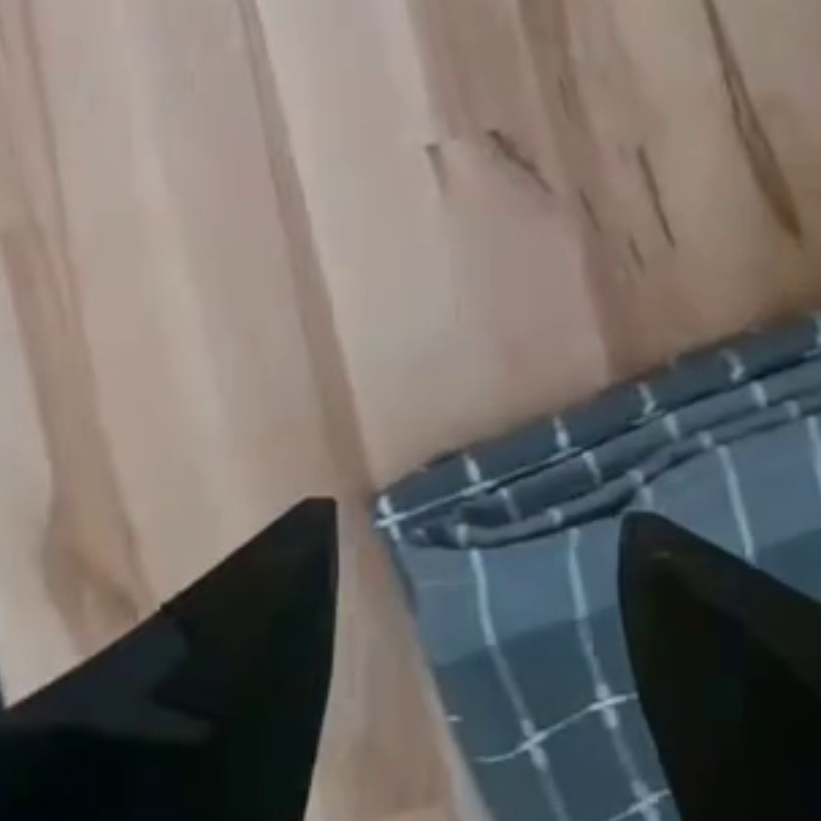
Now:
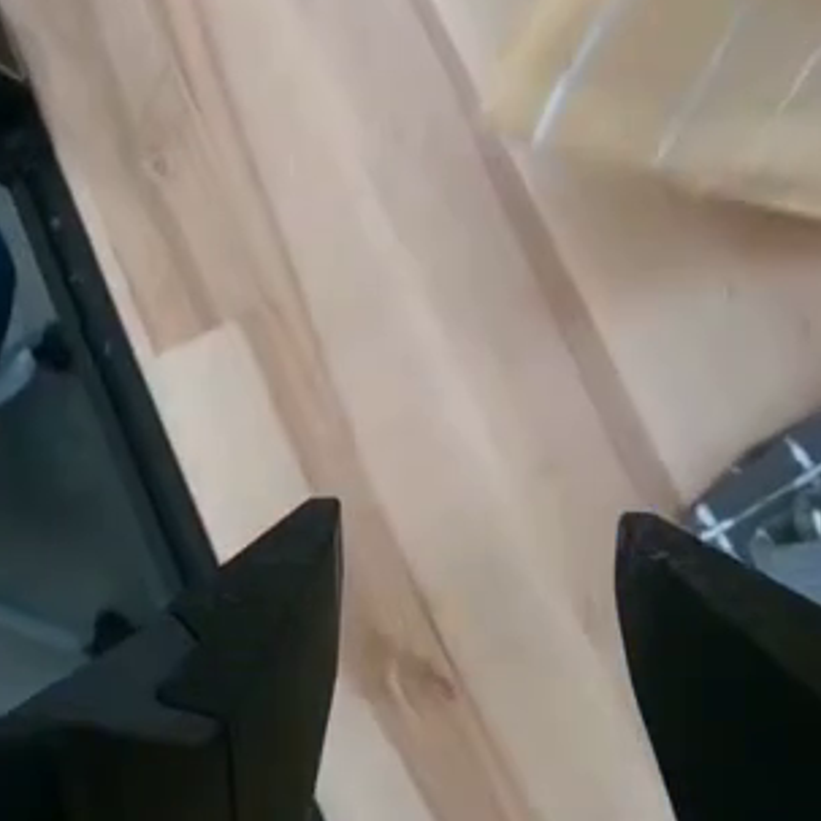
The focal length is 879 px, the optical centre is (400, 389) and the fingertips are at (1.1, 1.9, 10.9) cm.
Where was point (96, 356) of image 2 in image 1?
out of view
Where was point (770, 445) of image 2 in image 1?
[453, 456]
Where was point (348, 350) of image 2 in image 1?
[97, 285]
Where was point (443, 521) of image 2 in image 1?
[159, 464]
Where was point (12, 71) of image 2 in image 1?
out of view
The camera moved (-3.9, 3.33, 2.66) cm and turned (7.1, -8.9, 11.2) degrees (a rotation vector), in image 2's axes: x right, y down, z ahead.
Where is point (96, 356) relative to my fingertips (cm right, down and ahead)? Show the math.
In image 1: out of view, so can't triangulate
Depth by eye ≈ 30.0 cm
Right of the camera = (x - centre x) * depth / focal length = (96 - 400) * 30.0 / 879 = -10.4 cm
Down from the camera = (y - centre y) * depth / focal length = (356 - 389) * 30.0 / 879 = -1.1 cm
From the fingertips = (right, down, depth) - fingertips = (-10.4, -1.1, 30.0) - (1.1, 1.9, 10.9) = (-11.5, -3.0, 19.1) cm
Between the fingers? no
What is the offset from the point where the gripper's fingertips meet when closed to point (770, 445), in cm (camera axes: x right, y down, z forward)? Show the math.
In image 1: (453, 456)
Lens distortion: small
Without the rotation = (453, 456) rotated by (-7.1, 8.9, -11.2) degrees = (617, 544)
Shift in x = 617 - 770 = -153 px
Pixels from centre = 617 - 400 = 217 px
Depth = (focal length * move right - pixels from centre * move ahead) / shift = (879 * (-3.9) - 217 * 2.66) / (-153) = (-3428.1 - 577.22) / (-153) = -4005.32 / (-153) = 26.2 cm
Right of the camera = (x - centre x) * depth / focal length = (770 - 400) * 26.2 / 879 = 11.0 cm
Down from the camera = (y - centre y) * depth / focal length = (445 - 389) * 26.2 / 879 = 1.7 cm
From the fingertips = (right, down, depth) - fingertips = (11.0, 1.7, 26.2) - (1.1, 1.9, 10.9) = (9.9, -0.2, 15.3) cm
Between the fingers? no
